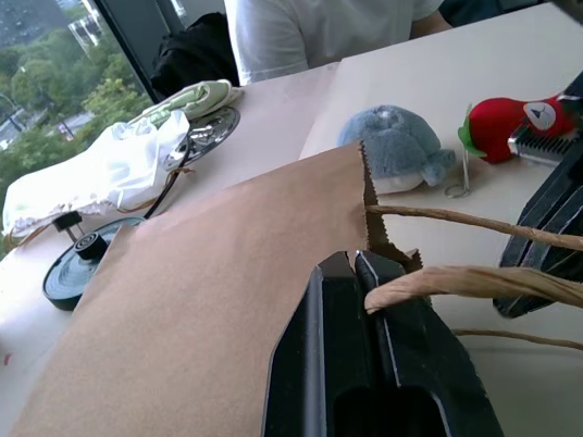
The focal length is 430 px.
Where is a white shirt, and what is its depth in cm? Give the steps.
Position in the image: (290, 27)
Edges: (231, 33), (409, 33)
Size in the image = 409 - 231 = 178 px
Real size ~ 33.3 cm
Distance from the camera = focal length * real size / size in the image = 430 * 33.3 / 178 = 80.4 cm
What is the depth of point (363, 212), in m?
0.15
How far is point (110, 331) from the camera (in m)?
0.18
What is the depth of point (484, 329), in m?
0.22
